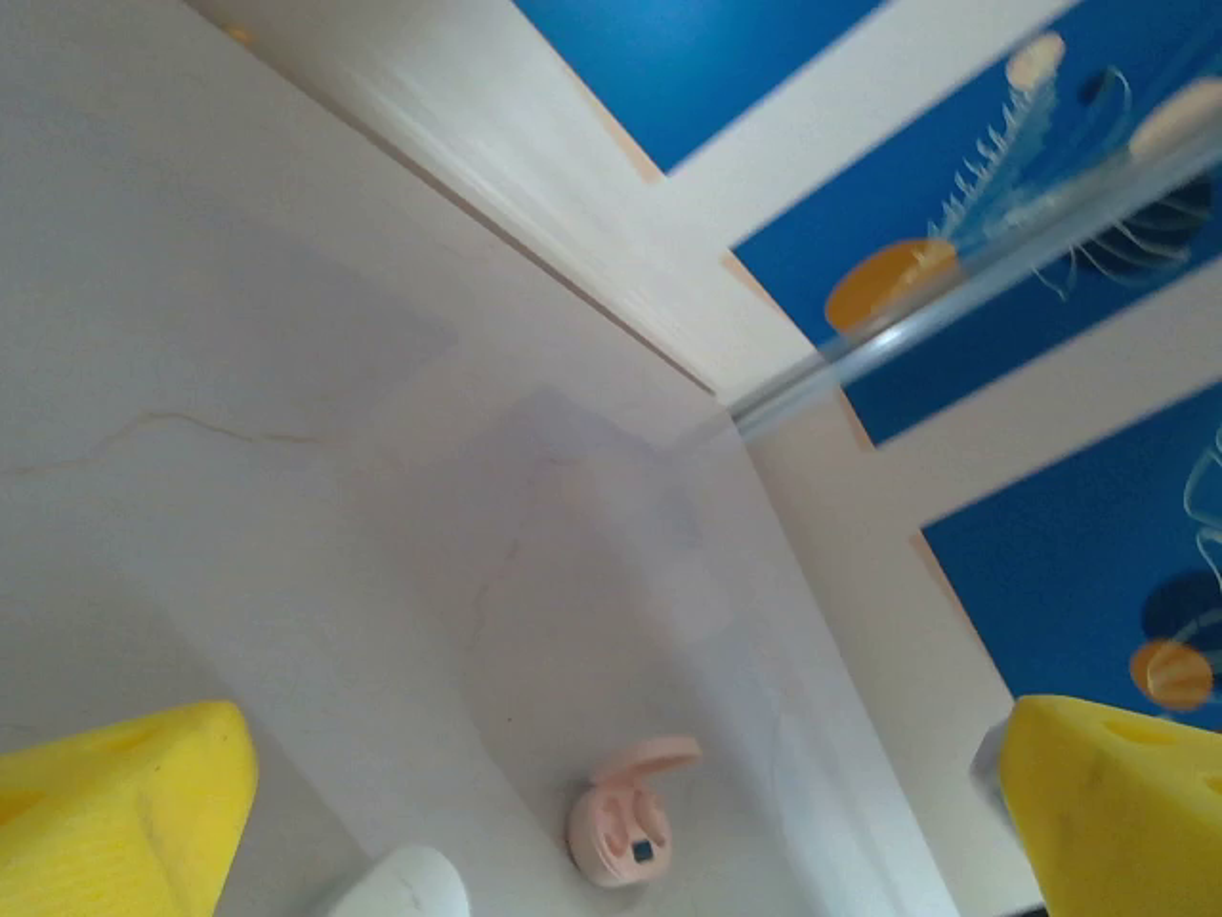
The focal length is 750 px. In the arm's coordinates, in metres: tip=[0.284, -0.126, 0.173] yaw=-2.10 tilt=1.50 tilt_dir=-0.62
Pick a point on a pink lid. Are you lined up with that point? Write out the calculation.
Pink lid: pixel (669, 753)
Spot straight below the gripper: below the picture
Error right in the picture ≈ 0.168 m
Error up in the picture ≈ 0.141 m
Picture right, in the arm's axes = (cos(yaw), sin(yaw)) = (cos(-2.10), sin(-2.10)) = (-0.505, -0.863)
Picture up, in the arm's axes = (-sin(yaw), cos(yaw)) = (0.863, -0.505)
Move = error right * picture right + error up * picture up = 0.168 * (-0.505, -0.863) + 0.141 * (0.863, -0.505) = (0.037, -0.216) m
Target = tip + move = (0.284, -0.126) + (0.037, -0.216) = (0.321, -0.342) m
Length of the move = sqrt(0.037^2 + (-0.216)^2) = 0.219 m
Lined up (within 0.02 m)? 0.219 >= 0.02, so no
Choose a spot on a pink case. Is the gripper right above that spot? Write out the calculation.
Pink case: pixel (621, 841)
Spot straight below the gripper: below the picture
Error right in the picture ≈ 0.176 m
Error up in the picture ≈ 0.118 m
Picture right, in the arm's axes = (cos(yaw), sin(yaw)) = (cos(-2.10), sin(-2.10)) = (-0.505, -0.863)
Picture up, in the arm's axes = (-sin(yaw), cos(yaw)) = (0.863, -0.505)
Move = error right * picture right + error up * picture up = 0.176 * (-0.505, -0.863) + 0.118 * (0.863, -0.505) = (0.013, -0.211) m
Target = tip + move = (0.284, -0.126) + (0.013, -0.211) = (0.297, -0.337) m
Length of the move = sqrt(0.013^2 + (-0.211)^2) = 0.211 m
Lined up (within 0.02 m)? 0.211 >= 0.02, so no
